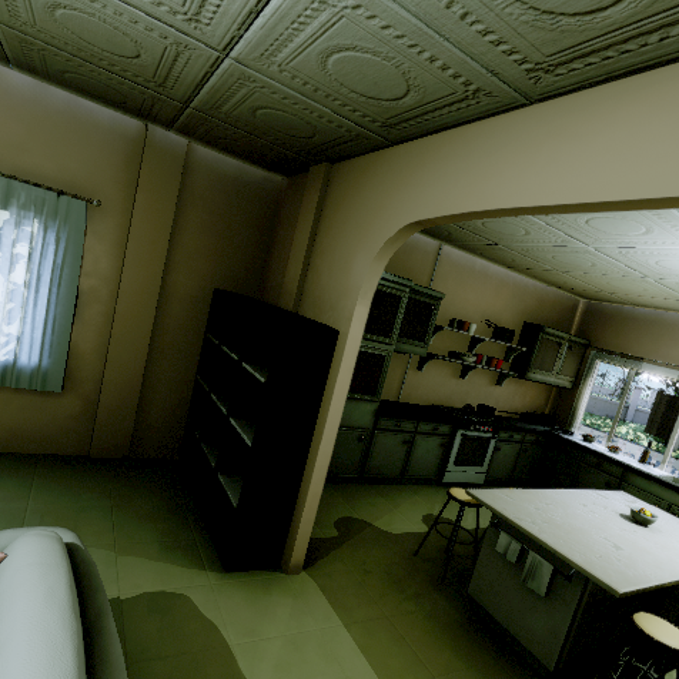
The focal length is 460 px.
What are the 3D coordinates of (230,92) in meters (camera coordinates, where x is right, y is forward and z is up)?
(-0.59, 2.70, 1.35)

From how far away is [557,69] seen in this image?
1619 mm

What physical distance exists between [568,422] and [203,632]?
5.91 metres

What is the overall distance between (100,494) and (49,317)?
1435 millimetres

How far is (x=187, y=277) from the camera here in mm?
4193

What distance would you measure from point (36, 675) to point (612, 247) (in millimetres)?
4082

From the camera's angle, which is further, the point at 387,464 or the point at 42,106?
the point at 387,464

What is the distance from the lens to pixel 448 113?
2174 mm

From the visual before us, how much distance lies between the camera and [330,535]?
142 inches

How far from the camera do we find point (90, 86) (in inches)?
131

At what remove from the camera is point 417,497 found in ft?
16.0

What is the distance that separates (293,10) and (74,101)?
264cm

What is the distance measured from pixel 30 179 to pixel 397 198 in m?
2.77

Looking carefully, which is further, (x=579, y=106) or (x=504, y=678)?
(x=504, y=678)

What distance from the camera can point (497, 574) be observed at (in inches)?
112

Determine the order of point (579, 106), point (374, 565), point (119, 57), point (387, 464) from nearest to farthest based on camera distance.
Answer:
point (579, 106) < point (119, 57) < point (374, 565) < point (387, 464)

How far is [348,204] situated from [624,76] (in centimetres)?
184

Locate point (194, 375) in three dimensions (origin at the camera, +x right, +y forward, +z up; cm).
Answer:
(-135, 437, -37)

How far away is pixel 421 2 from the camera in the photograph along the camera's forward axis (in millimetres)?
1508

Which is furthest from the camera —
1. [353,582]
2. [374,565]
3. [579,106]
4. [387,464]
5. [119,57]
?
[387,464]

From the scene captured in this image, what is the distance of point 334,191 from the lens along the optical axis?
3391 mm

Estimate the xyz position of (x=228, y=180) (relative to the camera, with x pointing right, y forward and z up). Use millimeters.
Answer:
(-951, 4214, 1369)

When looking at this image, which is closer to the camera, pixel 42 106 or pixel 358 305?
pixel 358 305
